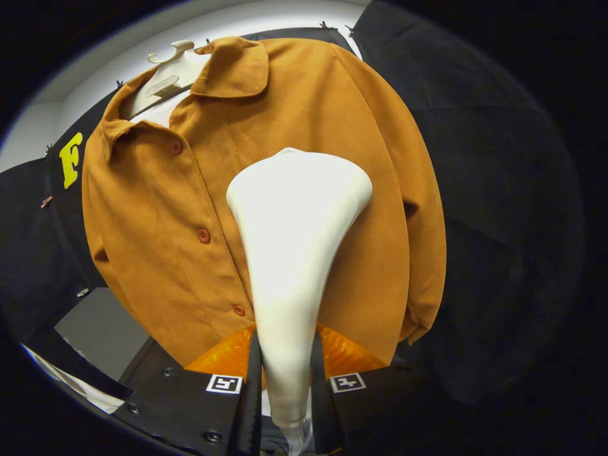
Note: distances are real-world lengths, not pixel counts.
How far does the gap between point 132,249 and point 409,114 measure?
0.341 meters

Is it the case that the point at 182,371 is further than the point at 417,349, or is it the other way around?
the point at 417,349

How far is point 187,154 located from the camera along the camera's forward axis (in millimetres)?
150

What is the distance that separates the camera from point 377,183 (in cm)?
16.4

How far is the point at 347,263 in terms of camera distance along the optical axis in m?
0.180

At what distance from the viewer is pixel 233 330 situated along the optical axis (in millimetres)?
205

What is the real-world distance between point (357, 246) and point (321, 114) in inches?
5.25

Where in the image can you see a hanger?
[170, 69]

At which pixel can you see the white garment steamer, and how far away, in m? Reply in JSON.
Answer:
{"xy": [295, 253], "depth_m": 0.118}

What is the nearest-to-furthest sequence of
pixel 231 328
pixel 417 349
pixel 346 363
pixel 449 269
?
pixel 346 363, pixel 231 328, pixel 449 269, pixel 417 349

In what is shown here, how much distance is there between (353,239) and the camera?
175mm

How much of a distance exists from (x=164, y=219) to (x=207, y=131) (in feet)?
0.349

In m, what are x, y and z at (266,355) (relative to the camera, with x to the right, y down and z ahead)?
(-0.020, 0.087, 0.100)

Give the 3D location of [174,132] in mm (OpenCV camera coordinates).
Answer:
(-110, -97, 136)

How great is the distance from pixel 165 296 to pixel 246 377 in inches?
7.81

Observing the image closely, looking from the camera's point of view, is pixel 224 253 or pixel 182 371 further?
pixel 224 253

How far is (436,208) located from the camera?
6.75 inches

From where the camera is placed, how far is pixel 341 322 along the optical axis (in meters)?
0.193

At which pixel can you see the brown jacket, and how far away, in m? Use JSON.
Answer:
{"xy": [181, 209], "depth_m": 0.167}

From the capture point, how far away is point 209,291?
0.194m
